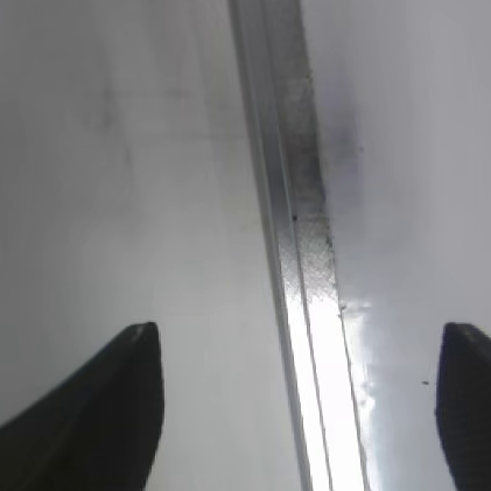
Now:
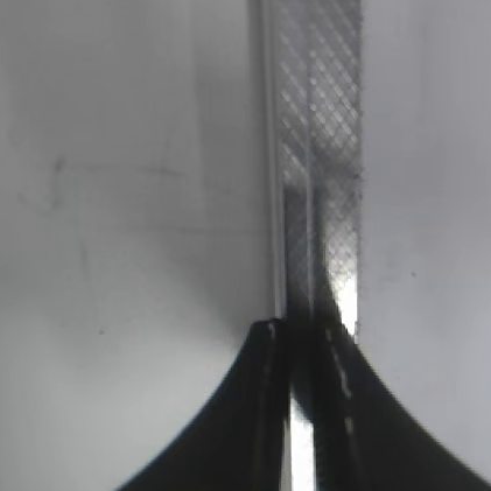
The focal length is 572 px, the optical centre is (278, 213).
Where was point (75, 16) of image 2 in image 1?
[114, 0]
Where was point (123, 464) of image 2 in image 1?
[165, 326]
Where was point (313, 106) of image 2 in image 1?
[271, 40]
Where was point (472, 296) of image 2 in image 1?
[411, 179]
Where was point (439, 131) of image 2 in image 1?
[366, 54]
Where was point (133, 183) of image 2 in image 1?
[158, 110]
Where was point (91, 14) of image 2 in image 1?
out of view
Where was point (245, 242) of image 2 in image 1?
[238, 148]
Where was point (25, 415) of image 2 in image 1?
[94, 287]
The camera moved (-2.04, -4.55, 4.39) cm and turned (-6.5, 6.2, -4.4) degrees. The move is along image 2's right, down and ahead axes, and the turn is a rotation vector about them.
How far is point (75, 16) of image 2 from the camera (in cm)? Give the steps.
Match in image 1: (114, 0)
Lens distortion: small
With the camera's turn undone = (114, 0) rotated by (6.5, -6.2, 4.4) degrees = (55, -103)
Parallax in y = -103 - 16 = -119 px
Pixels from centre = -103 - 213 = -316 px
Depth = (focal length * move down - pixels from centre * move ahead) / parallax = (572 * (-4.55) - (-316) * 4.39) / (-119) = (-2602.6 - (-1387.24)) / (-119) = -1215.36 / (-119) = 10.2 cm
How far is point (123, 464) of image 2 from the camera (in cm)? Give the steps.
Match in image 1: (165, 326)
Lens distortion: small
With the camera's turn undone = (165, 326) rotated by (6.5, -6.2, 4.4) degrees = (95, 251)
Parallax in y = 251 - 464 = -213 px
Pixels from centre = 251 - 213 = 38 px
Depth = (focal length * move down - pixels from centre * move ahead) / parallax = (572 * (-4.55) - 38 * 4.39) / (-213) = (-2602.6 - 166.82) / (-213) = -2769.42 / (-213) = 13.0 cm
